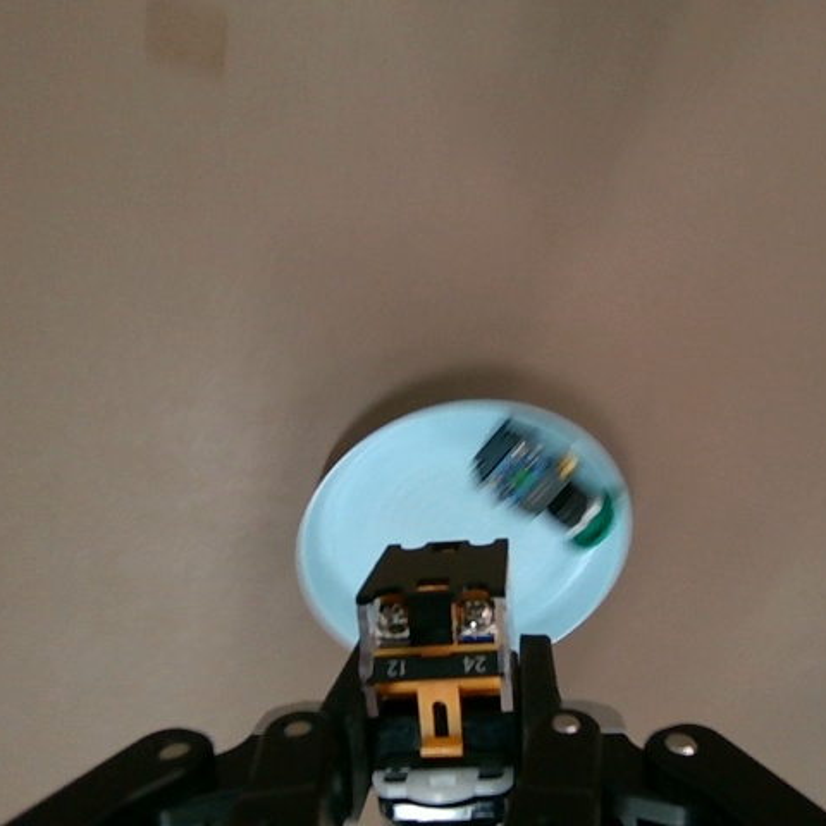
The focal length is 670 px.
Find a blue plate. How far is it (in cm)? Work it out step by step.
Location: (345, 536)
Endpoints: (302, 521), (632, 525)
Apparent size = √((632 - 302)² + (525 - 521)²) = 330 px
Real size ≈ 18.4 cm
Depth = focal length · real size / apparent size = 670 · 18.4 / 330 = 37.4 cm
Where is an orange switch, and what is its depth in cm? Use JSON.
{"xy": [436, 641], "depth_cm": 13.1}
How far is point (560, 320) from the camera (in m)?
0.340
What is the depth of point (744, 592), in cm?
44.4
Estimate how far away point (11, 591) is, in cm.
36.3
